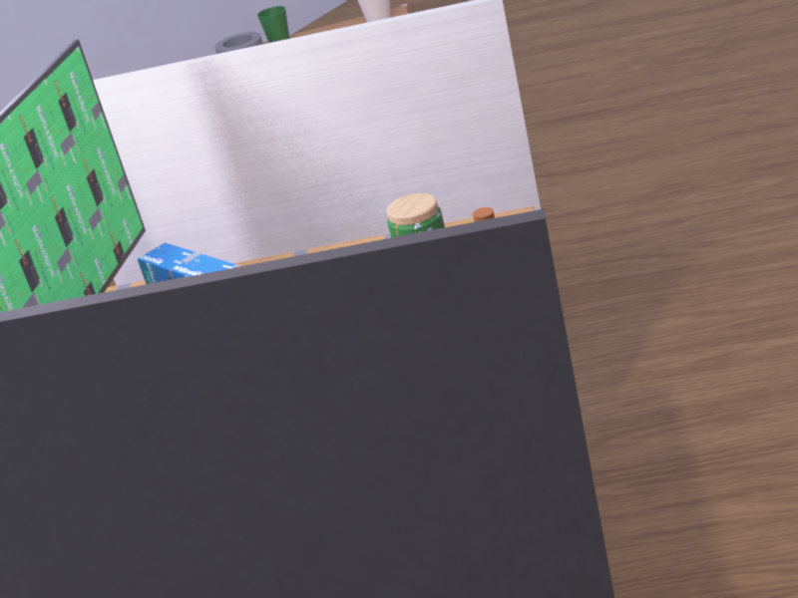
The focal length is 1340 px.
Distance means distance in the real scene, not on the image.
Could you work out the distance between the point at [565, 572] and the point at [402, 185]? 1.14 m
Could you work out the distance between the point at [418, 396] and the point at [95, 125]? 0.97 m
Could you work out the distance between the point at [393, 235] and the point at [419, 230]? 0.05 m
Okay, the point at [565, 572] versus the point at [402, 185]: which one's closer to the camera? The point at [565, 572]
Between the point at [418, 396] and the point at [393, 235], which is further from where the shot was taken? The point at [393, 235]
